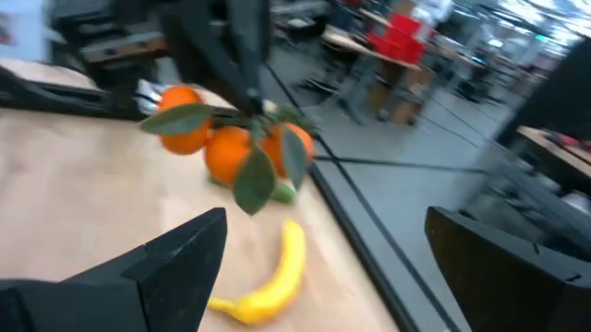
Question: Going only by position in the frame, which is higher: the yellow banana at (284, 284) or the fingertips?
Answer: The fingertips are higher in the frame.

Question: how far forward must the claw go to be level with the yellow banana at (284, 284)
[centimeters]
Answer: That'd be 20.8 centimeters.

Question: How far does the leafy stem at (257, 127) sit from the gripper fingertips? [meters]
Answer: Around 0.101 meters, I'd say.

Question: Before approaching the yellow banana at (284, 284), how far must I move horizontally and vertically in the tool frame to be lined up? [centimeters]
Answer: You'd move 2.7 centimeters left and 21.8 centimeters down.

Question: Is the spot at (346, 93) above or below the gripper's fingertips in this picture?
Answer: In the picture, the spot at (346, 93) is above the gripper's fingertips.

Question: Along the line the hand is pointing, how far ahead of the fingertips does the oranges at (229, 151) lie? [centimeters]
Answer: Around 8.8 centimeters to go.

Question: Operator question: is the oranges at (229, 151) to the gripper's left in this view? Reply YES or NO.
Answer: YES

